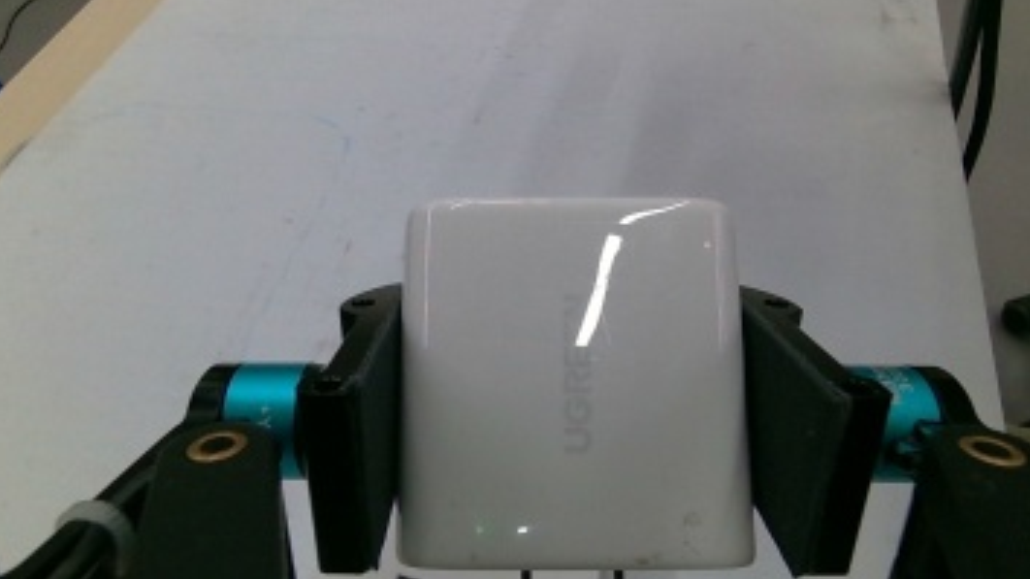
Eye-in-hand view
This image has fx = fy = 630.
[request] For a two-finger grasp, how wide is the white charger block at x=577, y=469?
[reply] 1.6 inches.
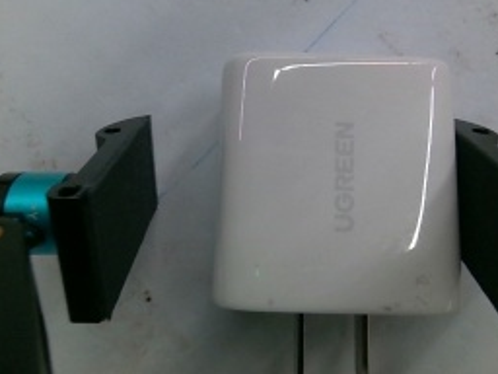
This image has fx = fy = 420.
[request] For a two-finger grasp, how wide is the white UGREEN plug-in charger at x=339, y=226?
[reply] 1.6 inches.
